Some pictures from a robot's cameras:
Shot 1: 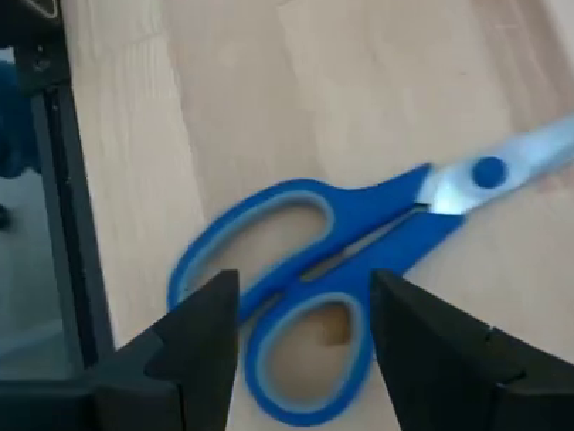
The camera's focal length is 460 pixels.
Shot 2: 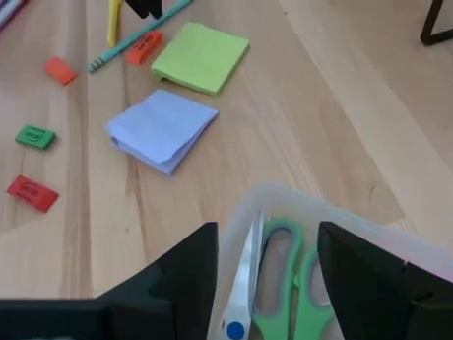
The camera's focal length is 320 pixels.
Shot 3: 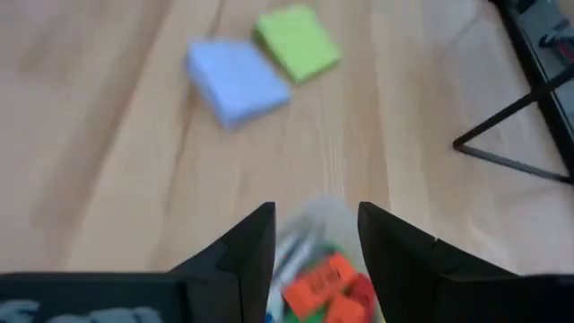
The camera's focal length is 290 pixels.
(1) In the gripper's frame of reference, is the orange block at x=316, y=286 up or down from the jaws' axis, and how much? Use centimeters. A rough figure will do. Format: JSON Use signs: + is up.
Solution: {"up_cm": -8}
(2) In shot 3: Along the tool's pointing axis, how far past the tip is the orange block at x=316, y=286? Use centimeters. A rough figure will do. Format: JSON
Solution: {"answer_cm": 5}
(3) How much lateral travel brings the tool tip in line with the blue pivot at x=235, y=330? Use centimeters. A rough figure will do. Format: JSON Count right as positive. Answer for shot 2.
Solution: {"right_cm": -1}
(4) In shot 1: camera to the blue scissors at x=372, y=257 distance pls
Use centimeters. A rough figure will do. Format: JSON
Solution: {"answer_cm": 15}
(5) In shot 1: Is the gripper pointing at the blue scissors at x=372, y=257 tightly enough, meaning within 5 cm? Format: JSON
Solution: {"answer": true}
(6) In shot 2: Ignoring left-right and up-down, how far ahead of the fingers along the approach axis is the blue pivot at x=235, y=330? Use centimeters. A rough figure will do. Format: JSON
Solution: {"answer_cm": 5}
